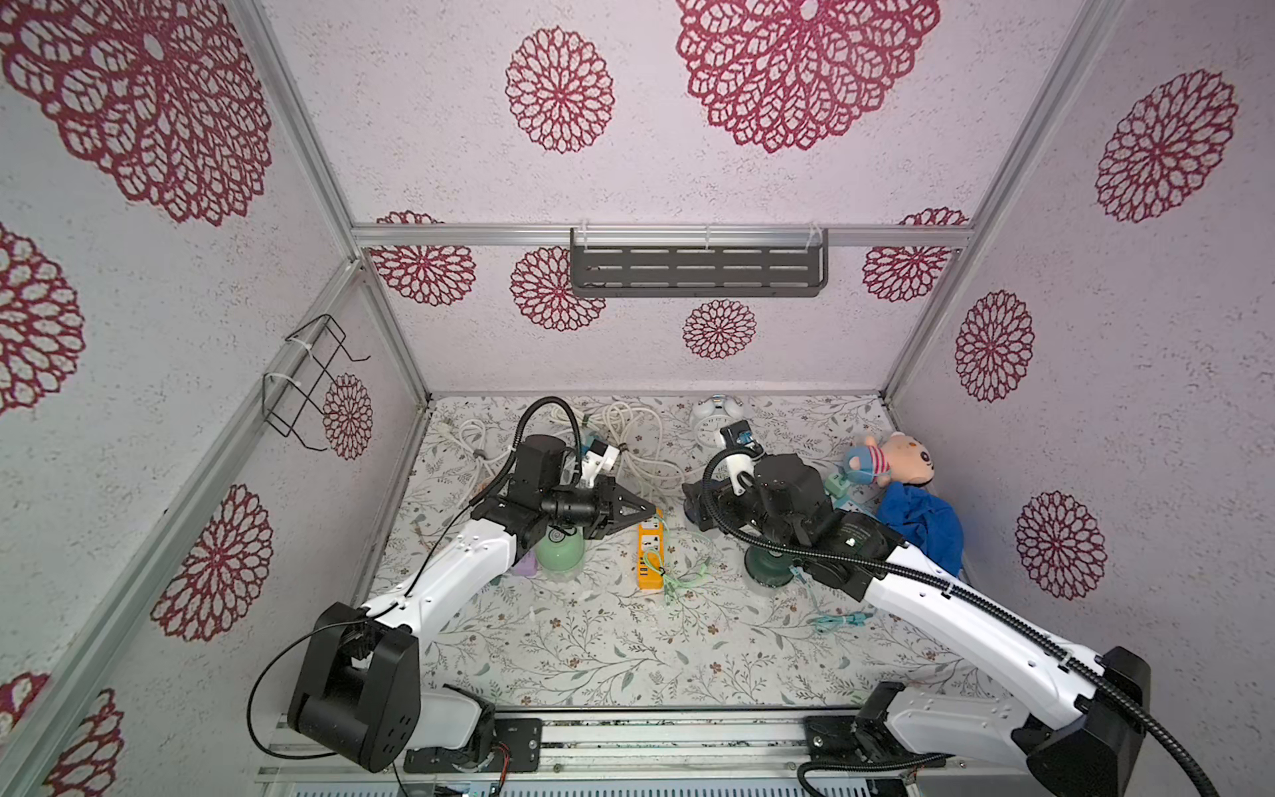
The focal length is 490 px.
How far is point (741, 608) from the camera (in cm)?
89.9
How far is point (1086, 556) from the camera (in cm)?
74.6
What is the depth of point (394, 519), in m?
1.03
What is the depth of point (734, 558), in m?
0.95
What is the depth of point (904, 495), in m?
0.94
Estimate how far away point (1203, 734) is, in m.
0.60
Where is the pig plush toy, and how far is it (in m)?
(902, 460), 1.014 m
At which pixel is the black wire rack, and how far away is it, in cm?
(299, 399), 77.5 cm
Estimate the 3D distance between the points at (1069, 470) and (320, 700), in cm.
103.6
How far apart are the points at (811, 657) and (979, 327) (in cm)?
71.8
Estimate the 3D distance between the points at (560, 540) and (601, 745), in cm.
32.3
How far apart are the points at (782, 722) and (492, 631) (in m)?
0.51
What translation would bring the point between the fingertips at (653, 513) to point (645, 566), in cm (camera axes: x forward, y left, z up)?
14.2, 0.9, -11.8
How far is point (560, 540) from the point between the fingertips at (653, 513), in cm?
19.7
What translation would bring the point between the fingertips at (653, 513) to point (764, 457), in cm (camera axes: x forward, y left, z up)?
-14.4, -13.3, 9.0
